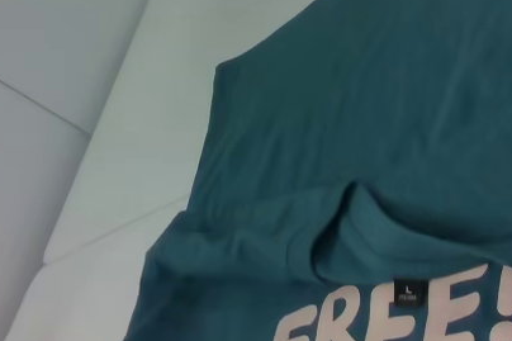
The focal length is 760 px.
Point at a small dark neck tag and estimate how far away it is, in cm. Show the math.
Position in the image: (407, 290)
Endpoints: (394, 293), (427, 293)
Size in pixels = 427 - 394 = 33 px
Physical size ≈ 1.7 cm
Depth = focal length × physical size / size in pixels = 760 × 1.7 / 33 = 39.2 cm
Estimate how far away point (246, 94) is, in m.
0.717
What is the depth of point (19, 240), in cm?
100.9
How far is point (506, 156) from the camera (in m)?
0.395
